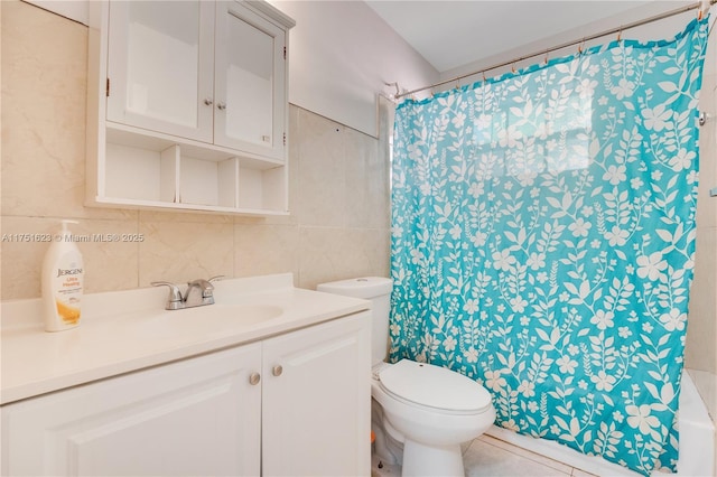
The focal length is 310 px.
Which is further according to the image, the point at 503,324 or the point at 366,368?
the point at 503,324

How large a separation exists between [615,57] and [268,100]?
150 centimetres

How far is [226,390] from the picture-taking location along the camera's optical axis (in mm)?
760

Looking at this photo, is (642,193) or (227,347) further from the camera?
(642,193)

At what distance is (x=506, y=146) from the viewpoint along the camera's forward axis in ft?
5.31

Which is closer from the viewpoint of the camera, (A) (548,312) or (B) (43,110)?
(B) (43,110)

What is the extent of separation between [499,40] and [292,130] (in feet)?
5.60

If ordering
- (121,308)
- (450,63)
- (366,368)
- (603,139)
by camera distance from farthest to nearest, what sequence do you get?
(450,63) → (603,139) → (366,368) → (121,308)

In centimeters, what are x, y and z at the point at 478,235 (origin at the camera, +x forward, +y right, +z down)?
(170, 65, -2)

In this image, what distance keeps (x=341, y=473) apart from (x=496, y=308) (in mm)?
1072

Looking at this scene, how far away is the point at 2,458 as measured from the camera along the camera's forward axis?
1.62ft

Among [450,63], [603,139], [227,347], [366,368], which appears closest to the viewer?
[227,347]

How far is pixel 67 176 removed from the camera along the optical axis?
90cm

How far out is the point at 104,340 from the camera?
0.73 m

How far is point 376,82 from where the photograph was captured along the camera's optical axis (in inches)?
77.5

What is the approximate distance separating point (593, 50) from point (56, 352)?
7.02 feet

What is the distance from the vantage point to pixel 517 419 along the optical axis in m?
1.60

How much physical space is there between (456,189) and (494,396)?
3.71 ft

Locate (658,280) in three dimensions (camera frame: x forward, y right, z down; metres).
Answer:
(1.27, 1.22, 0.17)

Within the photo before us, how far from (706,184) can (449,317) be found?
4.53 feet

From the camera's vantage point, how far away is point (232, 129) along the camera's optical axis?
1113 millimetres

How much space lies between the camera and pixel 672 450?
1.29 meters

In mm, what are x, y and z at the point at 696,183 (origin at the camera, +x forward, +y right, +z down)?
(1206, 1298, -213)
